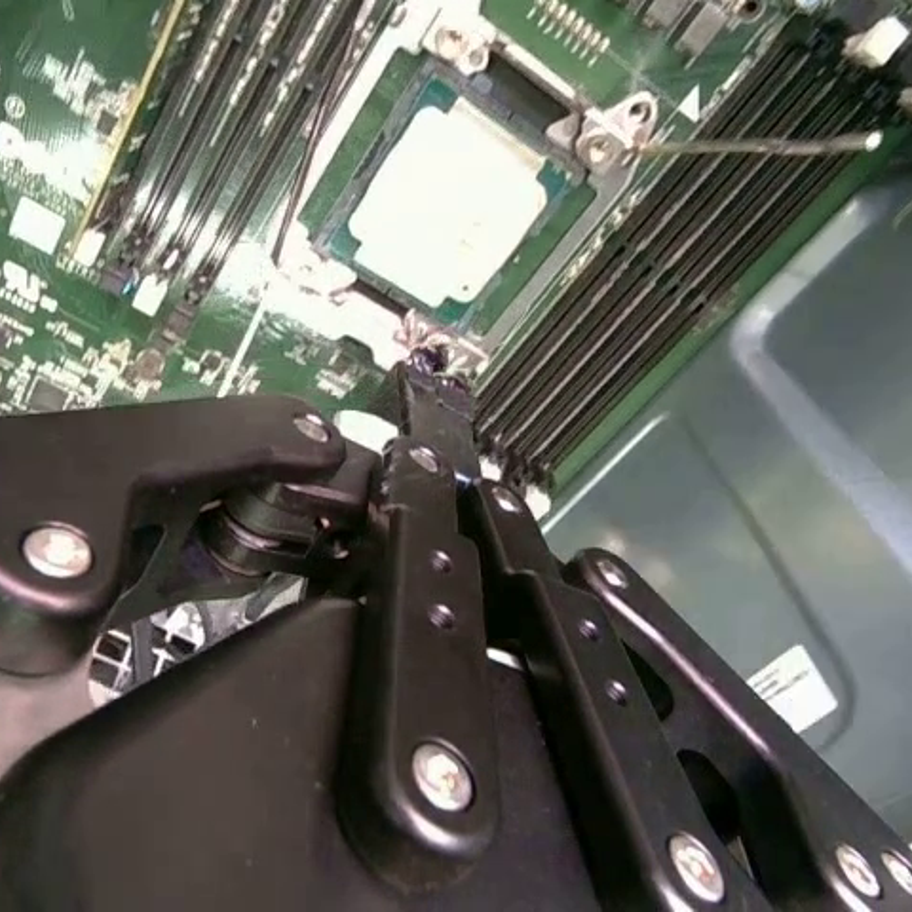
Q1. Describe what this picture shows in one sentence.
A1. A black robotic gripper reaches toward a green circuit board with a shiny processor in its socket and rows of long dark memory slots on both sides, next to a grey metal surface.

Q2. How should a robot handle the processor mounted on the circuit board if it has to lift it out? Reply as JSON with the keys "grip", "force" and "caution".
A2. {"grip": "hold it by opposite edges", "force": "gentle", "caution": "release any retention levers first, lift straight up, and avoid touching the contacts or socket pins"}

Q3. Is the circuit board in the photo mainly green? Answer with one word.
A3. Yes

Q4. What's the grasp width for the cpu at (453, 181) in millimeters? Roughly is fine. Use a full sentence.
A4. The real width of the cpu at (453, 181) is roughly 42 mm.

